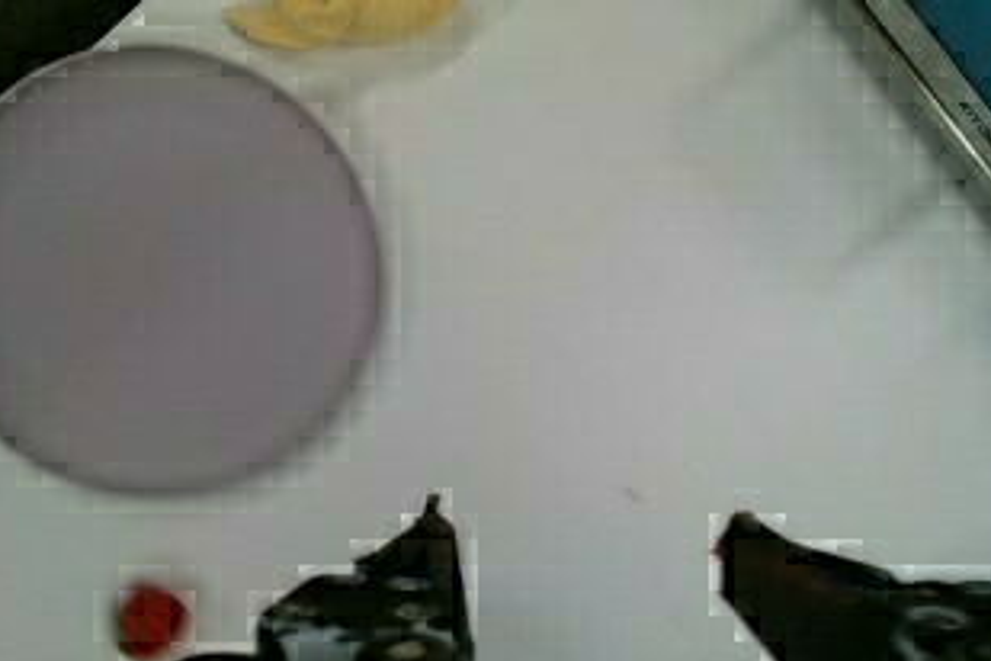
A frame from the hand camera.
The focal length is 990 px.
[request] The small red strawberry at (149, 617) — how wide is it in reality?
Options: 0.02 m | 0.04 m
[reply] 0.04 m
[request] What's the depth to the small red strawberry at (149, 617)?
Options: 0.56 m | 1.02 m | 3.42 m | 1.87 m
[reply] 0.56 m
